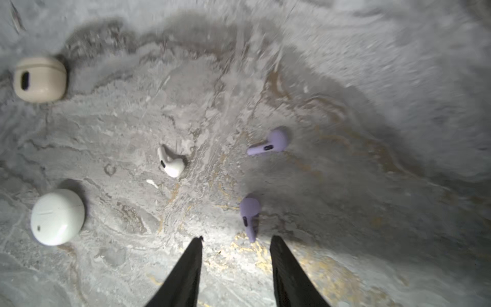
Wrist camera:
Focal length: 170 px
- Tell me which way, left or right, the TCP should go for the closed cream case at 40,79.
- left
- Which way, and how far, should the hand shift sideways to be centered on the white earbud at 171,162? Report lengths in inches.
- left: 2.2 in
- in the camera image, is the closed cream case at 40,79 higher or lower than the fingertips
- higher
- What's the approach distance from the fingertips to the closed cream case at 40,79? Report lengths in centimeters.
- 12.6 cm
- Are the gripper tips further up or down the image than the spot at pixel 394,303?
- up
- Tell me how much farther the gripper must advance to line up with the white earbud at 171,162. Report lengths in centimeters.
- 6.8 cm
